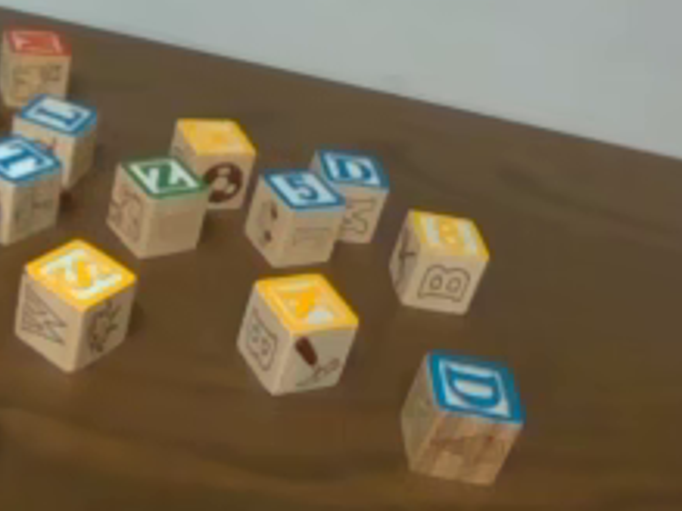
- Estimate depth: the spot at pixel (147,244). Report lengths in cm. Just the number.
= 41.4
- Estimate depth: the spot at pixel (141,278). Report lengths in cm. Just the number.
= 40.4
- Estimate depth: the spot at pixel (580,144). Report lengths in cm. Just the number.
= 64.4
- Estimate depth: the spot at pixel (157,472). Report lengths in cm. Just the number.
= 32.5
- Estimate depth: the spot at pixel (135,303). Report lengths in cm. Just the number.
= 39.0
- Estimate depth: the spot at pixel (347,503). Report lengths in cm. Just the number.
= 34.0
